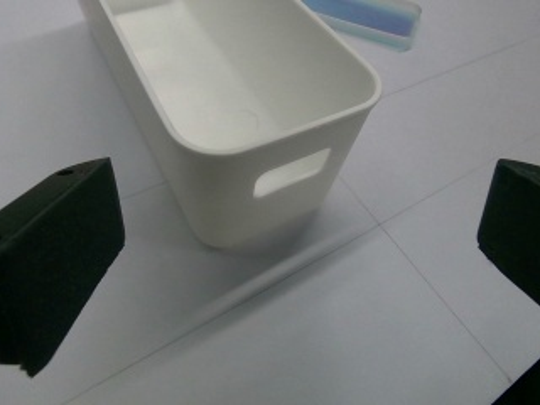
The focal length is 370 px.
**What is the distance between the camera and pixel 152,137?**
7.7 in

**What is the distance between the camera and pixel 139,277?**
7.8 in

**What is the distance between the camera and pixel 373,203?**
9.5 in

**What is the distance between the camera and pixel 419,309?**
8.0 in

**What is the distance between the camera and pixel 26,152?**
9.4 in

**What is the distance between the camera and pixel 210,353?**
7.1 in

